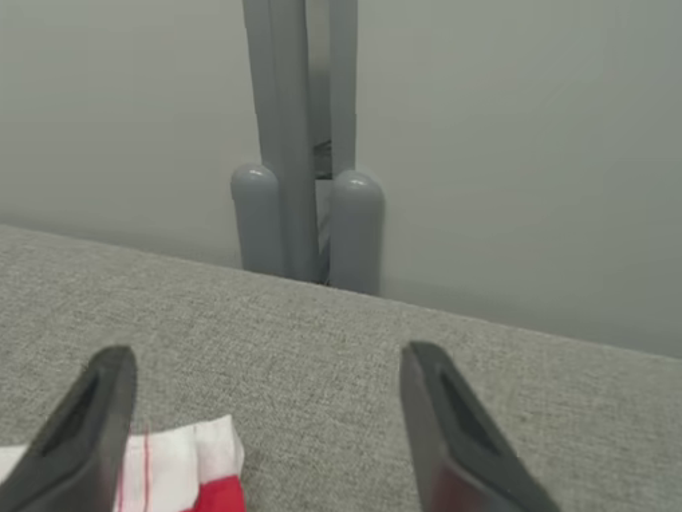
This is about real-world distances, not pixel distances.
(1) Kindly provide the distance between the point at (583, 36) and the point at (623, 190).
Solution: 0.107 m
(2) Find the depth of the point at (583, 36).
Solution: 0.385 m
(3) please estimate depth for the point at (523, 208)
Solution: 0.476 m
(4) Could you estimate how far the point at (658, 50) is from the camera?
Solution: 0.381 m
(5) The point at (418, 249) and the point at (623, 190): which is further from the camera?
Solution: the point at (418, 249)
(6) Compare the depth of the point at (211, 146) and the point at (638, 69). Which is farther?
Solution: the point at (211, 146)
